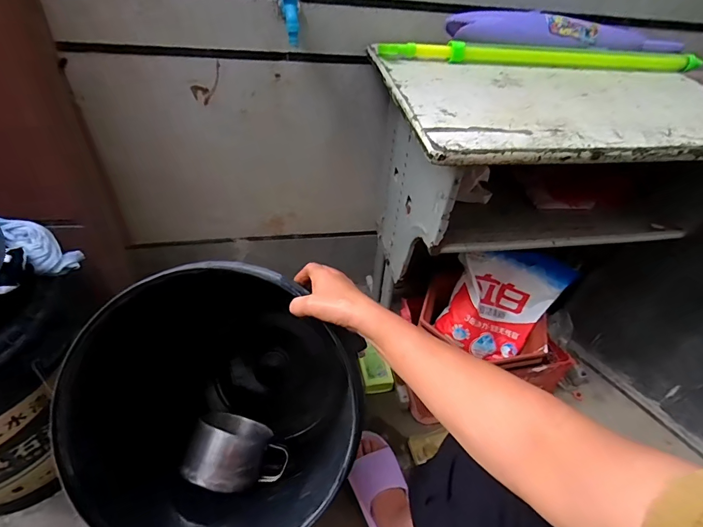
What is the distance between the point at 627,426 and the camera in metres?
0.965

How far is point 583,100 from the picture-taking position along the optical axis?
63.9cm

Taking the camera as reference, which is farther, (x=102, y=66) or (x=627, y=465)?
(x=102, y=66)

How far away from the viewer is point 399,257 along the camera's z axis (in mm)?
836

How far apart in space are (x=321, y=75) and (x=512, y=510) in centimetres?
78.7

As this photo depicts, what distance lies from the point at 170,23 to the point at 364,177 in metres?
0.483

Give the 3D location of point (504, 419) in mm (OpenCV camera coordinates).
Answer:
(131, 134, 333)

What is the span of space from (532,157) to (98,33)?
732 millimetres

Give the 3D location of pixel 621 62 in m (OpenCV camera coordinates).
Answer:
(0.535, -0.395, 0.793)

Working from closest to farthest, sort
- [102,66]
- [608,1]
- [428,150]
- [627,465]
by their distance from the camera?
[627,465], [428,150], [102,66], [608,1]

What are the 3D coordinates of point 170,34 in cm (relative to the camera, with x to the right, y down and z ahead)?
(-31.3, -39.7, 72.6)

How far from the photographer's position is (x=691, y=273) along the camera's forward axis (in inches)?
33.32

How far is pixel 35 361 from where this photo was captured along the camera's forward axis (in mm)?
589

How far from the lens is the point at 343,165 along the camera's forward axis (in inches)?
38.29

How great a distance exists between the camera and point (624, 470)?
0.872 feet

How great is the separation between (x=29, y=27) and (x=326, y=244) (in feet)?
2.292

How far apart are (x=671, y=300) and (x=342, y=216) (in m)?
0.809

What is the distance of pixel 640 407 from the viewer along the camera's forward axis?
979mm

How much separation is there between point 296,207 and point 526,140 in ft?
2.039

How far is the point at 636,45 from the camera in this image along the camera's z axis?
2.760ft

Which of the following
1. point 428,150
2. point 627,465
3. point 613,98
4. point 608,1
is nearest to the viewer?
point 627,465

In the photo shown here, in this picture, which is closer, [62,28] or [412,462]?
[62,28]

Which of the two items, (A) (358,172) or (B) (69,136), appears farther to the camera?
(A) (358,172)
